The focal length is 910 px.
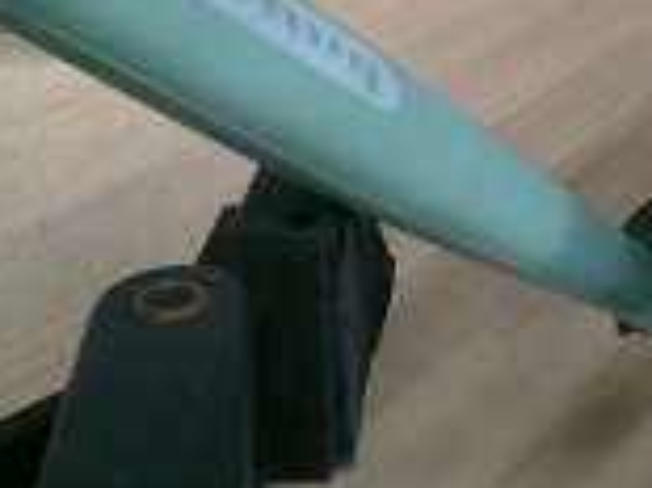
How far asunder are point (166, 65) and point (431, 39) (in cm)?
11.2

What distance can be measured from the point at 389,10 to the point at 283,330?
0.341 ft

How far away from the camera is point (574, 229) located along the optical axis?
8.9cm

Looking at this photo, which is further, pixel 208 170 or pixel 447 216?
pixel 208 170

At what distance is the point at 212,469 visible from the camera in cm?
5.9

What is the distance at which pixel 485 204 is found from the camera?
0.270ft

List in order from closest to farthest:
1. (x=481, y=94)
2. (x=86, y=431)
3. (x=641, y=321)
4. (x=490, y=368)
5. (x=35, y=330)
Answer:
(x=86, y=431) → (x=641, y=321) → (x=35, y=330) → (x=490, y=368) → (x=481, y=94)

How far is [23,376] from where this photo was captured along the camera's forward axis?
11.7 centimetres

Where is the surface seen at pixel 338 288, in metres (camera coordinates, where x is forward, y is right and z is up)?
(0.081, 0.001, -0.004)

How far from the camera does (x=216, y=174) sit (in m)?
0.140

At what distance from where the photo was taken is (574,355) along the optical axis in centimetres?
15.1

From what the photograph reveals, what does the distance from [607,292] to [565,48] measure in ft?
0.349

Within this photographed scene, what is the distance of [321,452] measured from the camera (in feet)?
0.269

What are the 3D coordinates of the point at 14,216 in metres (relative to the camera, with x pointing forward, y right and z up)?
(0.125, -0.040, 0.004)

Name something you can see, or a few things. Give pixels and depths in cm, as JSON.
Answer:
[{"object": "mint-green utensil", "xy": [208, 52], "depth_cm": 6.8}]

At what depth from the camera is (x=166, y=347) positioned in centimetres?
7.0

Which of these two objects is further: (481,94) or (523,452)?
(481,94)

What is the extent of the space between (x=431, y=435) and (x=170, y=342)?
0.237ft
